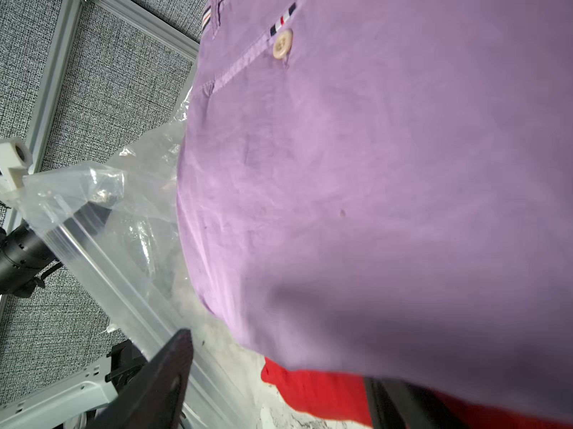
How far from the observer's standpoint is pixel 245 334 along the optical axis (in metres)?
0.11

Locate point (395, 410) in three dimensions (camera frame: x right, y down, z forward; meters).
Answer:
(0.030, 0.052, 0.070)

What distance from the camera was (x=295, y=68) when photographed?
120 millimetres

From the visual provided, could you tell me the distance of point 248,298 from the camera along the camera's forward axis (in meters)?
0.11

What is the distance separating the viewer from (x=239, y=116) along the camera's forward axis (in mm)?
128

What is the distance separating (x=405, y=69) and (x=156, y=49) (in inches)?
34.81

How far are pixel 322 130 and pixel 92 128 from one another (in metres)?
0.81

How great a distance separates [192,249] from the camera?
147 mm

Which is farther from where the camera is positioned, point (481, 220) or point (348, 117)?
point (348, 117)

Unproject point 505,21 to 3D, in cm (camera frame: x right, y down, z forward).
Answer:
(4.8, -4.0, 5.4)

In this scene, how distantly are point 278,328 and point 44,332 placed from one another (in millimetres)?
868

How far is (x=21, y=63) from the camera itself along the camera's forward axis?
53.8cm

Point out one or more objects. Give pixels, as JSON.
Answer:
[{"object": "red cloth", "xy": [316, 393]}]

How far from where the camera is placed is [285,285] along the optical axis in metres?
0.09

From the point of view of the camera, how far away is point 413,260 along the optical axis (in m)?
0.06

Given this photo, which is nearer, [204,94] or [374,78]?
[374,78]

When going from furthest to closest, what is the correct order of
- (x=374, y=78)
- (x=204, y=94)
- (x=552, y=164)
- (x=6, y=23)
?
(x=6, y=23) > (x=204, y=94) > (x=374, y=78) > (x=552, y=164)

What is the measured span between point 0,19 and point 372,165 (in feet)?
2.96
